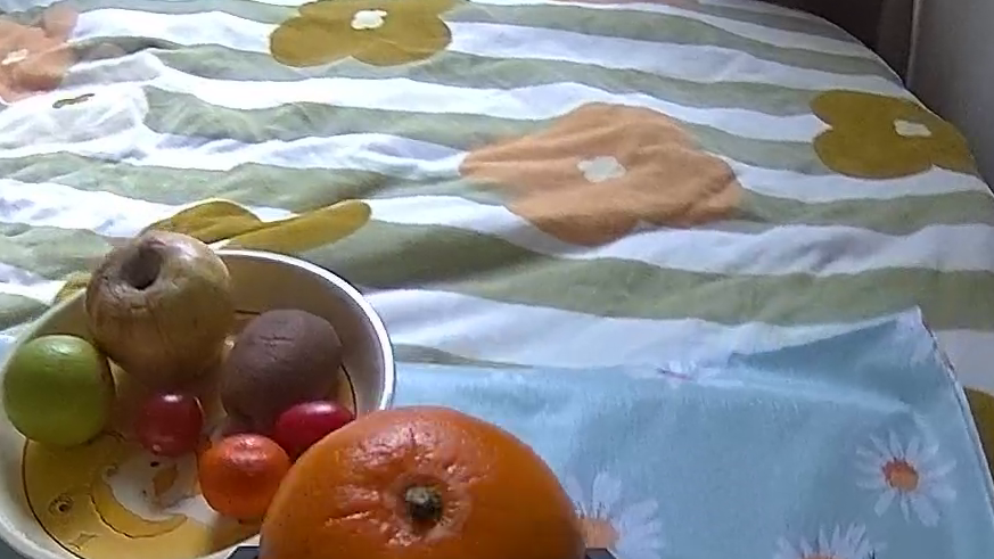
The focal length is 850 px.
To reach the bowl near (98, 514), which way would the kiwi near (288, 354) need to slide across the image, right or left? Left.
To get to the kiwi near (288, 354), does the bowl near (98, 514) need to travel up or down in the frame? Up.
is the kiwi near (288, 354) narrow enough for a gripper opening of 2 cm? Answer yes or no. No.
